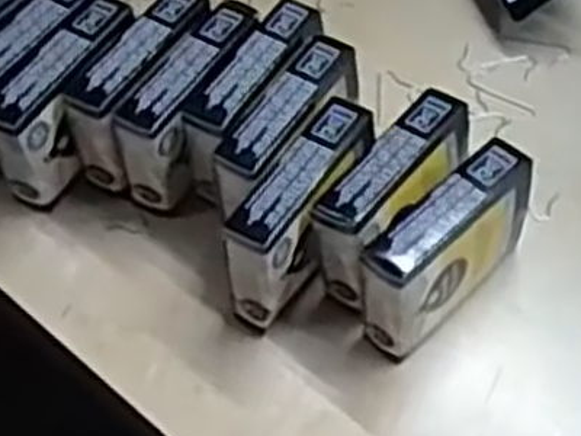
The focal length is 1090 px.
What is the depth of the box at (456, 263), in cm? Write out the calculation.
Edges: (362, 322), (532, 161)
True size ≈ 8.6 cm
Apparent size = √((532 − 362)² + (322 − 161)²) = 234 px
Distance from the camera = focal length × true size ÷ apparent size = 1090 × 8.6 ÷ 234 = 40.1 cm
